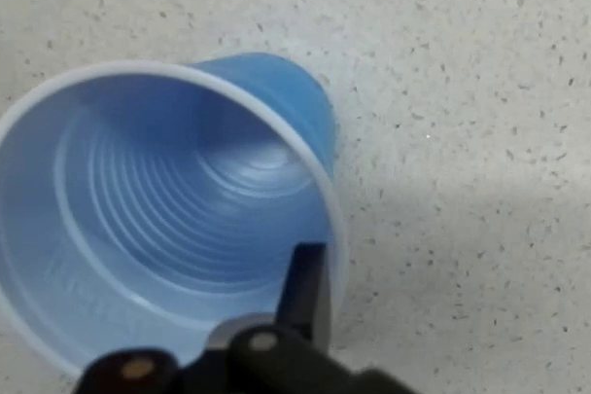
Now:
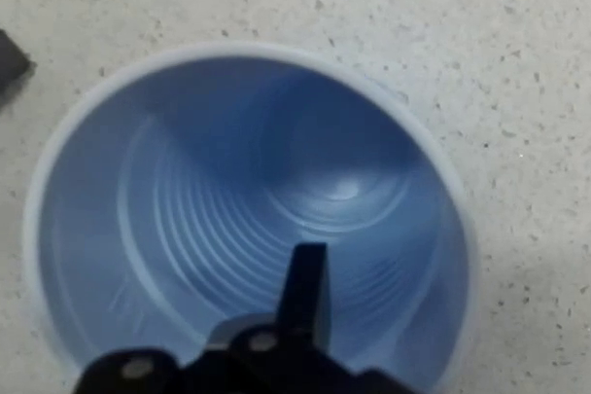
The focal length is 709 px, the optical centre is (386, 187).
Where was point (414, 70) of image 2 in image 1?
[334, 56]
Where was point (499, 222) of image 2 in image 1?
[407, 193]
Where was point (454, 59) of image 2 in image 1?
[370, 48]
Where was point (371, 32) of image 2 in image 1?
[296, 20]
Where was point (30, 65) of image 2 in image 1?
out of view
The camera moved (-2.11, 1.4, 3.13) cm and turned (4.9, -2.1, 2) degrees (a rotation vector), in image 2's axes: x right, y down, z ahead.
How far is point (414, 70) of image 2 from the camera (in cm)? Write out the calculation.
Match in image 1: (334, 56)
Lens distortion: small
Without the rotation = (334, 56) rotated by (-4.9, 2.1, -2) degrees = (357, 119)
Disparity in x = 357 − 414 = -57 px
Pixels from centre = 357 − 386 = -29 px
Depth = (focal length × move right − pixels from centre × move ahead) ÷ disparity = (709 × (-2.11) − (-29) × 3.13) ÷ (-57) = (-1495.99 − (-90.77)) ÷ (-57) = -1405.22 ÷ (-57) = 24.7 cm
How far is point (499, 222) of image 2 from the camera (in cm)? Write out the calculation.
Match in image 1: (407, 193)
Lens distortion: small
Without the rotation = (407, 193) rotated by (-4.9, 2.1, -2) degrees = (434, 253)
Disparity in x = 434 − 499 = -65 px
Pixels from centre = 434 − 386 = 48 px
Depth = (focal length × move right − pixels from centre × move ahead) ÷ disparity = (709 × (-2.11) − 48 × 3.13) ÷ (-65) = (-1495.99 − 150.24) ÷ (-65) = -1646.23 ÷ (-65) = 25.3 cm
